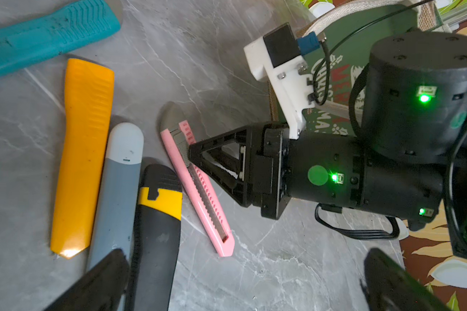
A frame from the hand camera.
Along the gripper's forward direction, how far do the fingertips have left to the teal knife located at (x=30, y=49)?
~0.118 meters
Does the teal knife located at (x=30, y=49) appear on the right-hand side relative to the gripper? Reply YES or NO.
NO
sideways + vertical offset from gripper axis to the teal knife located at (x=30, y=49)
0.156 meters to the left and 0.057 meters up
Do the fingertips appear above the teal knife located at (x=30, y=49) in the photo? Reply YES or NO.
NO
